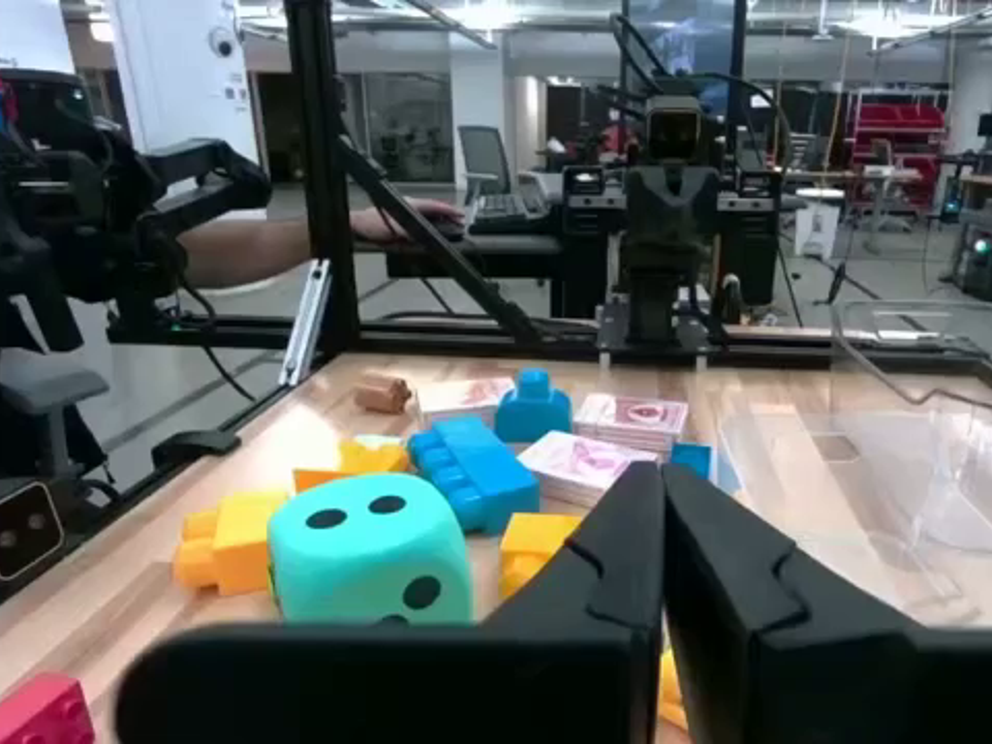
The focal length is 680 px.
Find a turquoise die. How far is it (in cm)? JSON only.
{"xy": [370, 556], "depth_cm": 28.4}
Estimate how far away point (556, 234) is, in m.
1.233
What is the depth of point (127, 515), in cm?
44.2
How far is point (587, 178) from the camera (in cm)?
114.2
